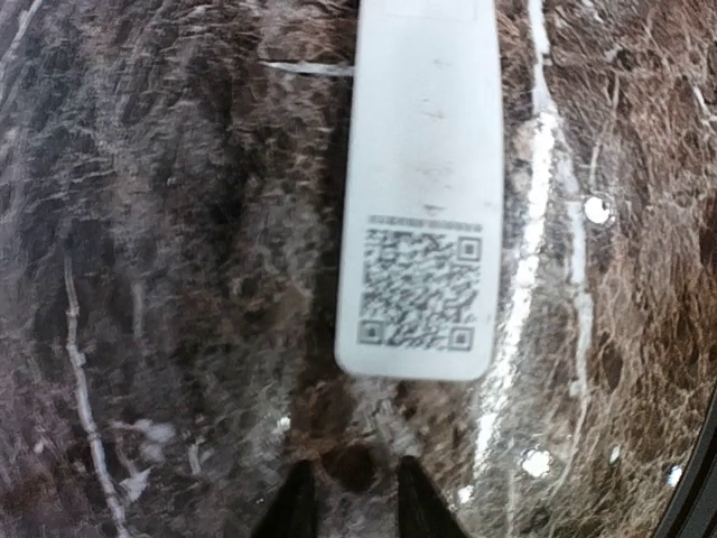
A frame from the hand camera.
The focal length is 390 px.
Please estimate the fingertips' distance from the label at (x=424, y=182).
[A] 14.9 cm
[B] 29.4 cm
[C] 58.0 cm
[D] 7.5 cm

D

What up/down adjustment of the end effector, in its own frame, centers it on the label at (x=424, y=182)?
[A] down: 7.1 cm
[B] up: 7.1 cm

B

